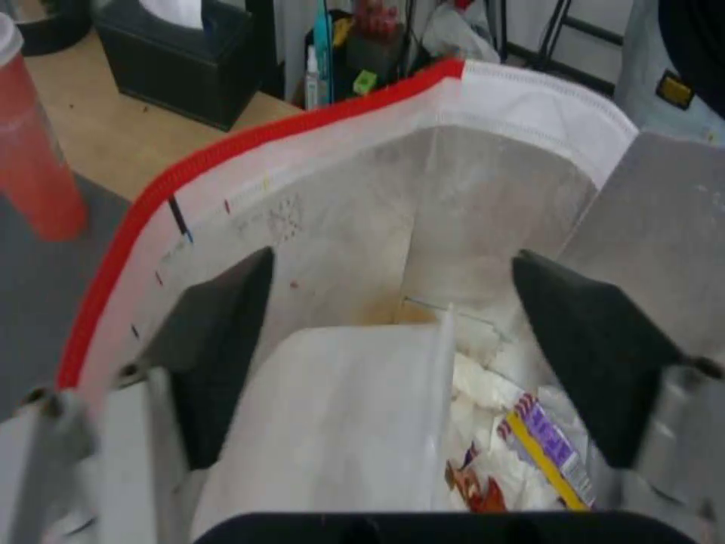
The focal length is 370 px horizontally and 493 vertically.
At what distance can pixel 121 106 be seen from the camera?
0.59m

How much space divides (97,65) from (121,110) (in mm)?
122

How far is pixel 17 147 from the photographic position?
372 millimetres

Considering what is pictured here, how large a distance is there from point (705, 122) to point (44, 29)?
117.1 centimetres

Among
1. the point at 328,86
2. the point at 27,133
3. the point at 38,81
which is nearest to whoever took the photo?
the point at 27,133

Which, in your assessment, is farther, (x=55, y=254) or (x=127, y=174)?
(x=127, y=174)

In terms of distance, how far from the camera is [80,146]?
0.54m

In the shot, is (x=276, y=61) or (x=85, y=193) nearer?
(x=85, y=193)

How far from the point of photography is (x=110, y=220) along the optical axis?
18.86 inches

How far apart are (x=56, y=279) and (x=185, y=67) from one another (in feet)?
0.91

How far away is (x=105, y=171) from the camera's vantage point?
0.52 m

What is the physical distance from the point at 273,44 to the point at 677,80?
760 millimetres

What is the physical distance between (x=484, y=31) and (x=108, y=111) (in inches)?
68.08

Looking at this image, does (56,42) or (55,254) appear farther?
(56,42)

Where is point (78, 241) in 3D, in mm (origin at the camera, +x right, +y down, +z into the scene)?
(-357, -25, 457)

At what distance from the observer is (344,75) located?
1054 mm

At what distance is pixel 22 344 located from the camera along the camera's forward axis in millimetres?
387

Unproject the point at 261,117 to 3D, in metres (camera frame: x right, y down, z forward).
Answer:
(-0.171, -0.191, 0.620)

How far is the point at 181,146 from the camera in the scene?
1.853 ft

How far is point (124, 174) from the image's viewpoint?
1.720ft

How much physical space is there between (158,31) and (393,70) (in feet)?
2.24

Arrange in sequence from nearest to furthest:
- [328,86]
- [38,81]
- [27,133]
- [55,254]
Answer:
1. [27,133]
2. [55,254]
3. [38,81]
4. [328,86]

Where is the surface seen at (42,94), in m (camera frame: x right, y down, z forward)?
(-0.515, -0.209, 0.588)
